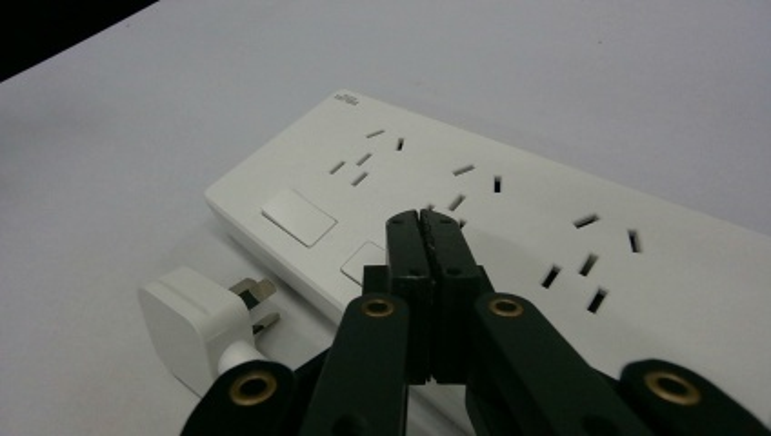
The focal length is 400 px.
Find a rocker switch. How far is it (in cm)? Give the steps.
Pixel: (299, 217)
Endpoints: (287, 231), (308, 202)
Apparent size = sqrt((308 - 287)^2 + (231 - 202)^2) = 36 px
Physical size ≈ 1.3 cm
Distance from the camera = focal length * physical size / apparent size = 400 * 1.3 / 36 = 14.4 cm
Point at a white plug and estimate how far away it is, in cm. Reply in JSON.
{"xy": [195, 331], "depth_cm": 10.8}
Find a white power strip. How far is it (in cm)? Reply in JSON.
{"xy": [510, 218], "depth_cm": 12.4}
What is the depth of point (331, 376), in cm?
5.5
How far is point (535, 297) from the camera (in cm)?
10.5
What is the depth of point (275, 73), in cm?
26.9
